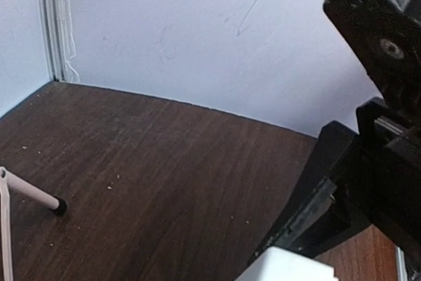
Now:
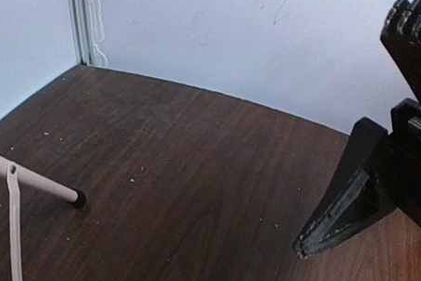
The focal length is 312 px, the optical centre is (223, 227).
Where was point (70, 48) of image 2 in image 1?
[44, 65]
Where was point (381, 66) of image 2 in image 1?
[340, 69]
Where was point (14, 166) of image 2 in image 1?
[3, 171]
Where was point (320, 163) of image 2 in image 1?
[286, 163]
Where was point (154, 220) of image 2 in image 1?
[132, 223]
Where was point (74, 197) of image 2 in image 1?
[56, 205]
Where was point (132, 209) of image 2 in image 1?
[111, 214]
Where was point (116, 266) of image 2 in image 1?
[98, 267]
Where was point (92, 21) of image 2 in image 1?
[64, 38]
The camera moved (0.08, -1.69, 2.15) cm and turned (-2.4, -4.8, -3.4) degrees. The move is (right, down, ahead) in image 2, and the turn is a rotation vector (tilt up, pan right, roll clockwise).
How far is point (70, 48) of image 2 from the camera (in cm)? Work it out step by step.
In image 1: (44, 65)
Lens distortion: too large to triangulate
Depth by eye ≈ 54.6 cm
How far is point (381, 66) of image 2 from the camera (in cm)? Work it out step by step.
In image 1: (340, 69)
Lens distortion: too large to triangulate
Depth by eye ≈ 42.0 cm
